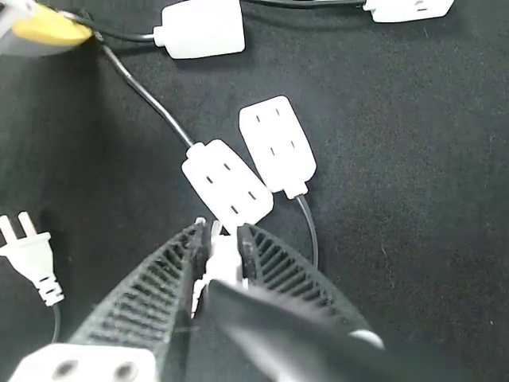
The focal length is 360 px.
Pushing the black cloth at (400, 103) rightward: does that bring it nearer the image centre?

No

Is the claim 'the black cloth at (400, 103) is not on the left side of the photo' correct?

Yes

